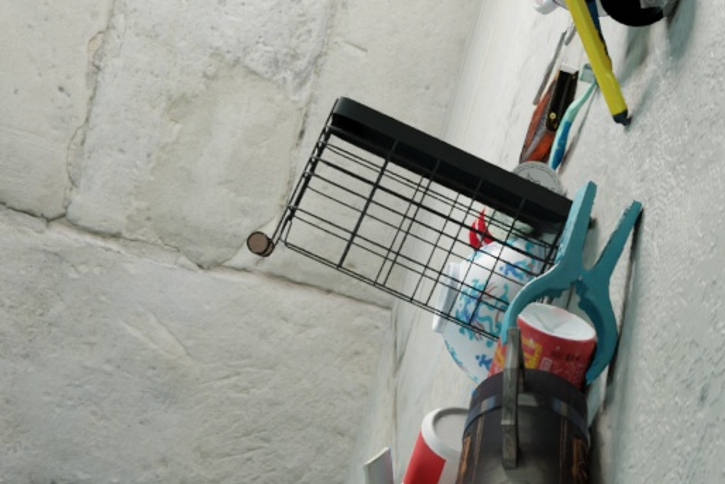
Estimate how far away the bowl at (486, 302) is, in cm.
116.0
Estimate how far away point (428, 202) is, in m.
0.94
